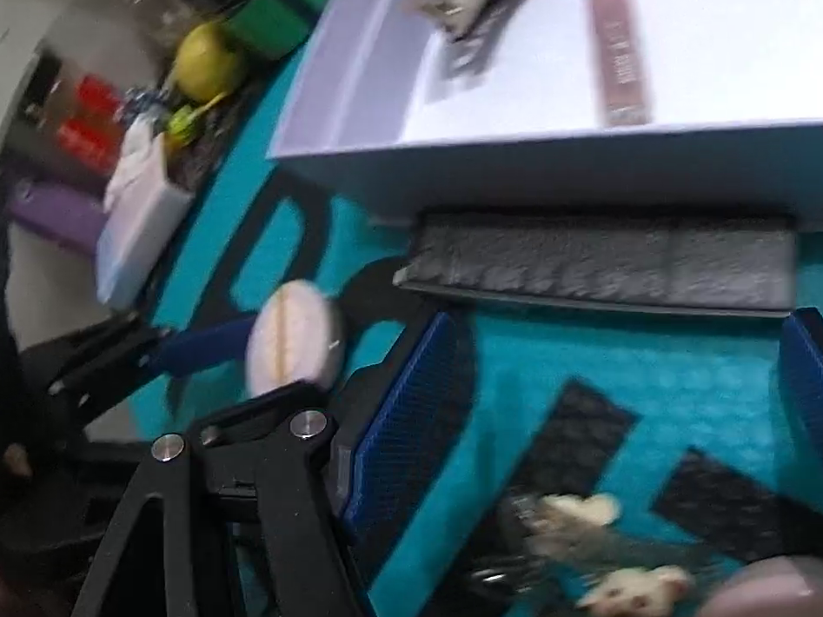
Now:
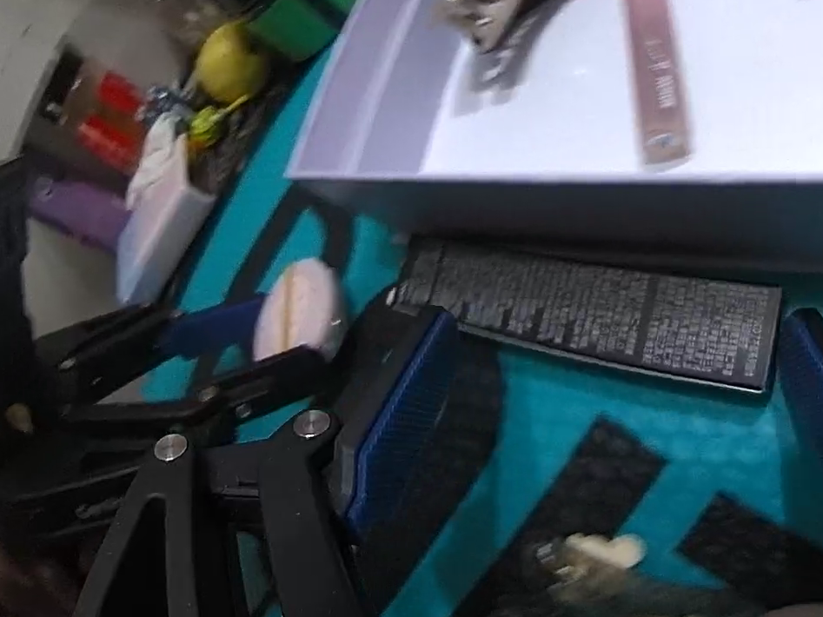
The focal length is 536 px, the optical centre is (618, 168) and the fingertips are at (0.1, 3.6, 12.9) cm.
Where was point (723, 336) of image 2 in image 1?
[684, 290]
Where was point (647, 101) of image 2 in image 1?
[608, 76]
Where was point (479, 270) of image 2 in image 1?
[452, 232]
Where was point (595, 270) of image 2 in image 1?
[562, 232]
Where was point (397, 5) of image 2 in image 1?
out of view
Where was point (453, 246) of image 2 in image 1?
[428, 214]
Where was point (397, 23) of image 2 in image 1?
[372, 13]
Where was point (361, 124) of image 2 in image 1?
[340, 104]
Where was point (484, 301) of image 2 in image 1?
[457, 261]
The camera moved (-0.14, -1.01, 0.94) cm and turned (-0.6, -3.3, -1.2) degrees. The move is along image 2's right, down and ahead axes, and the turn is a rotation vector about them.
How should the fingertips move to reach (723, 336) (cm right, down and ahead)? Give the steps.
Same point in image 1: (684, 290)
Lens distortion: too large to triangulate
Depth ≈ 12.2 cm
Right of the camera ≈ 2.5 cm
Down from the camera ≈ 4.0 cm
From the fingertips = (right, down, depth) - fingertips = (2.5, 4.0, 12.2) - (0.1, 3.6, 12.9) = (2.4, 0.4, -0.7) cm
Between the fingers? maybe
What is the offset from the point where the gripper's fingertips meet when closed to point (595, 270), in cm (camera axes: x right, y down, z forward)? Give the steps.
Same point in image 1: (562, 232)
Lens distortion: small
With the camera's turn undone = (562, 232) rotated by (0.6, 3.3, 1.2) degrees = (592, 225)
Disparity in y = 225 - 270 = -45 px
Pixels from centre = 225 - 168 = 57 px
Depth = (focal length · move down - pixels from centre · move ahead) / disparity = (536 · (-1.01) - 57 · 0.94) / (-45) = (-541.36 - 53.58) / (-45) = -594.94 / (-45) = 13.2 cm
Right of the camera = (x - centre x) · depth / focal length = (595 - 618) · 13.2 / 536 = -0.6 cm
Down from the camera = (y - centre y) · depth / focal length = (270 - 168) · 13.2 / 536 = 2.5 cm
From the fingertips = (right, down, depth) - fingertips = (-0.6, 2.5, 13.2) - (0.1, 3.6, 12.9) = (-0.7, -1.1, 0.3) cm
Between the fingers? maybe
